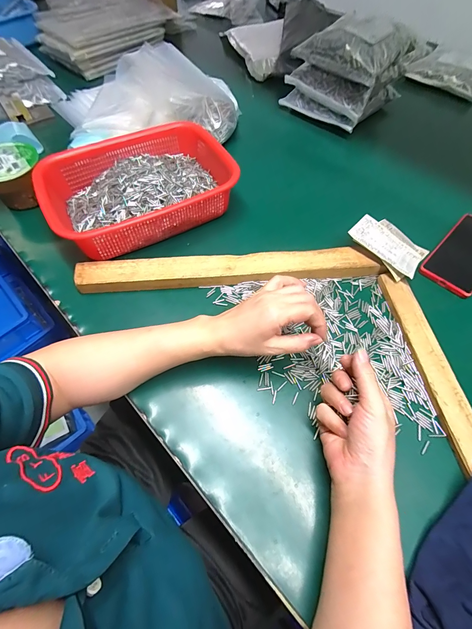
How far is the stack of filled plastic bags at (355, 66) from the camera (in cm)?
62.6
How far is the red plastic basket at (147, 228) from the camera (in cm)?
48.8
